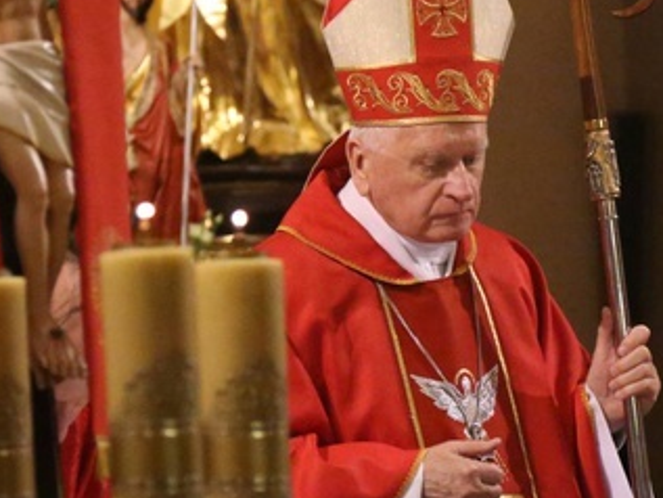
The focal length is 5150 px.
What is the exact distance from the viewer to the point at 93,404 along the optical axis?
6.40 m

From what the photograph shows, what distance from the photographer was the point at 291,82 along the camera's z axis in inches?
753

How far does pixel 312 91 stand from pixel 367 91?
966 cm

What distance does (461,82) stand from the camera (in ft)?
31.1

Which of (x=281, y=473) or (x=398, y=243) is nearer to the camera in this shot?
(x=281, y=473)

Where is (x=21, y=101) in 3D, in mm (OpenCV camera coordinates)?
(-463, -221, 7716)

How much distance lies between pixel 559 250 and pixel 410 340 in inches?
500

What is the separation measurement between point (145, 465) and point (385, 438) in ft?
17.1

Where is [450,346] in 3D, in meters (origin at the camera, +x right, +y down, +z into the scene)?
(0.22, 0.18, 9.55)

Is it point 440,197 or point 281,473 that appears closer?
point 281,473

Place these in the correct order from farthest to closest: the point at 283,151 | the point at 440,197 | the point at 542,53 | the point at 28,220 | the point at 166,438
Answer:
1. the point at 542,53
2. the point at 283,151
3. the point at 440,197
4. the point at 28,220
5. the point at 166,438

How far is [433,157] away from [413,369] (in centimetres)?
42

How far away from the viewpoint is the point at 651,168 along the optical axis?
22490mm

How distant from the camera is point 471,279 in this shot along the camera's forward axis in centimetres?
977

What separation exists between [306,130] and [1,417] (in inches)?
584

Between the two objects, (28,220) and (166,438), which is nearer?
(166,438)

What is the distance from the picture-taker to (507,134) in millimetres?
21892

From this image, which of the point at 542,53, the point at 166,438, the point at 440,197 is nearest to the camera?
the point at 166,438

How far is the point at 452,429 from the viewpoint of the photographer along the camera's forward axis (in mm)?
9400

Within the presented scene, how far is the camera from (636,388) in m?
9.03

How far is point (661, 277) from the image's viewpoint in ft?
73.4

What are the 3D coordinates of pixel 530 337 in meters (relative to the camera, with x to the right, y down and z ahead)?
(0.38, 0.17, 9.76)

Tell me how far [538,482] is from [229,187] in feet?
30.4
